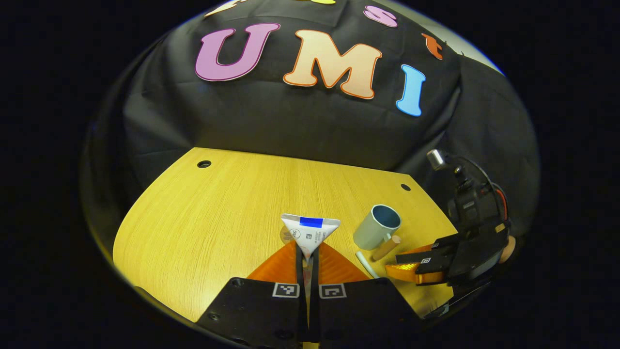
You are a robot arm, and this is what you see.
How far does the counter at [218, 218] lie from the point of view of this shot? 31.8 centimeters
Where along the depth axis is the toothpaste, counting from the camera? 12.5 centimeters
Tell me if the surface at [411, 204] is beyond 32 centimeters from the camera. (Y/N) Y
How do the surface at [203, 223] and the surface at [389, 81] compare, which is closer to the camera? the surface at [203, 223]
